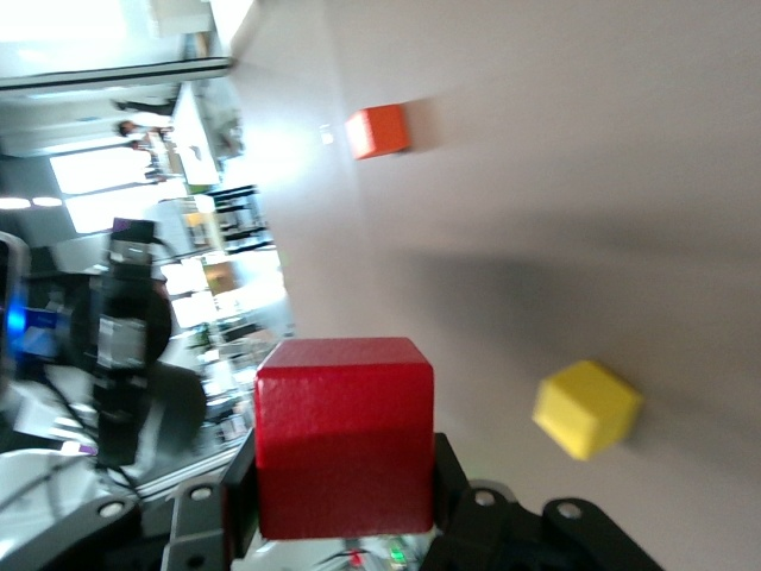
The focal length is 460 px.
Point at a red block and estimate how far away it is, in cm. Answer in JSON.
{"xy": [345, 405], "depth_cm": 13.2}
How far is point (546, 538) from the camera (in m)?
0.104
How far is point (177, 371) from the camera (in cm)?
36.4
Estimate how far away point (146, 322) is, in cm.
31.1
